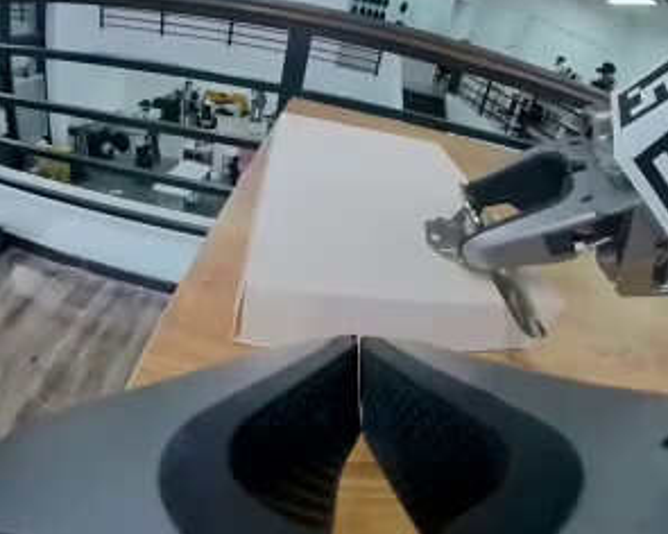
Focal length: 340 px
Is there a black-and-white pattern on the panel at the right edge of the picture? Yes, there is.
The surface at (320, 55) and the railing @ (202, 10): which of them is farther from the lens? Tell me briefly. It's the surface at (320, 55).
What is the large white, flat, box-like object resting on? It is resting on a wooden tabletop.
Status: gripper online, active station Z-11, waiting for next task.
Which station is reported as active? Z-11
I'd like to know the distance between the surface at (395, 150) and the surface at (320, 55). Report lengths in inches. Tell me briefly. approx 258.6 inches
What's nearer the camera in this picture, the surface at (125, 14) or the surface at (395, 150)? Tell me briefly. The surface at (395, 150) is closest.
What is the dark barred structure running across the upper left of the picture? A railing
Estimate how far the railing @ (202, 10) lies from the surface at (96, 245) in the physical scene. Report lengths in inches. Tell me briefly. approx 37.7 inches
